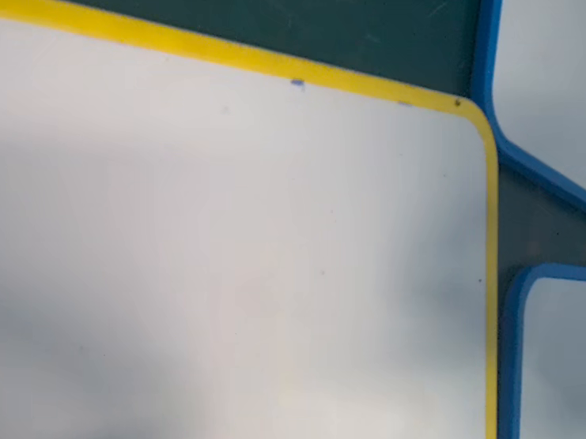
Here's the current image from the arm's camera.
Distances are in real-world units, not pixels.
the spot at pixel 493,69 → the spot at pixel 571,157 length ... 64 millimetres
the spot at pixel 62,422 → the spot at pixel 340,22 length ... 140 millimetres
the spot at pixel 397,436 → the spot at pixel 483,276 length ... 70 millimetres
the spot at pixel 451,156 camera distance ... 224 millimetres
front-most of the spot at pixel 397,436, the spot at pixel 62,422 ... the spot at pixel 62,422
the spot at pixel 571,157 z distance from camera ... 282 millimetres
